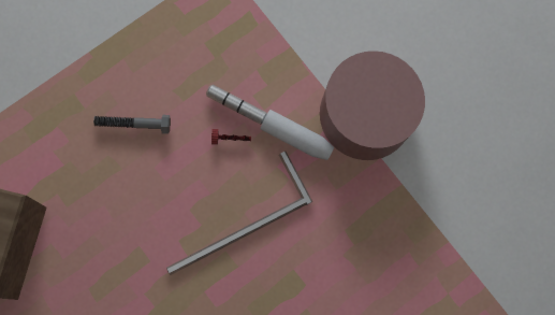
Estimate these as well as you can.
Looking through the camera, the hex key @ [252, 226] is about thirty-five centimetres away.
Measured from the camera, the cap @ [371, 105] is thirty-four centimetres away.
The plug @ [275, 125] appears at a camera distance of thirty-five centimetres.
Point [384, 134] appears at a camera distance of thirty-four centimetres.
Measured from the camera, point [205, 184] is thirty-six centimetres away.
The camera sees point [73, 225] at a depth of thirty-five centimetres.
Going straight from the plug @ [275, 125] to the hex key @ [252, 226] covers five centimetres.
